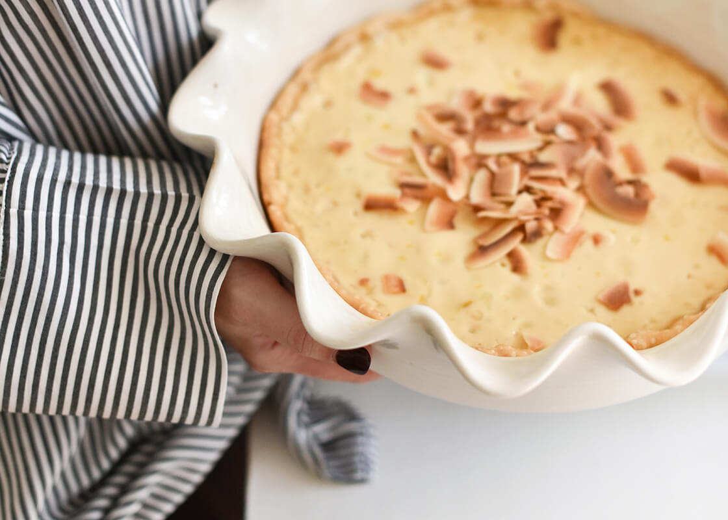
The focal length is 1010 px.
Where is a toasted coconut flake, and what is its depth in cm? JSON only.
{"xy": [611, 194], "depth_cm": 48.2}
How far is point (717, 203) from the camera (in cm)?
48.7
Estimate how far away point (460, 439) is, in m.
0.507
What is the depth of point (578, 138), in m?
0.508
